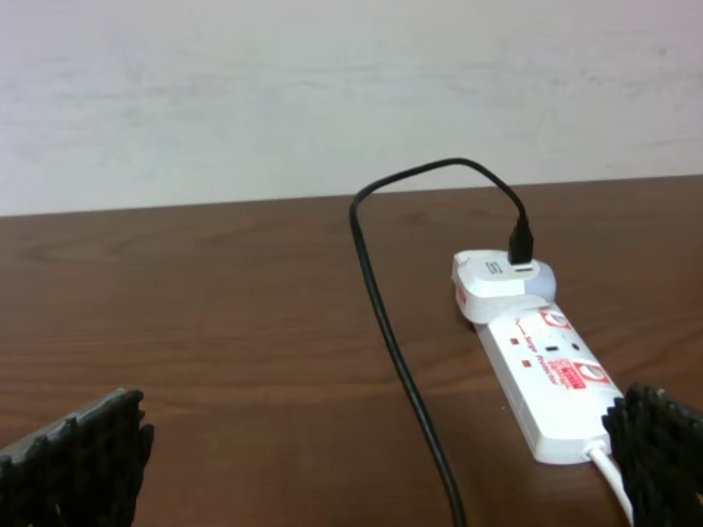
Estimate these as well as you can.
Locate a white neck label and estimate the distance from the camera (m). There isn't a white neck label in this view.
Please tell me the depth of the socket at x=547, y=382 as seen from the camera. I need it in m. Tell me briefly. That's 0.292 metres.
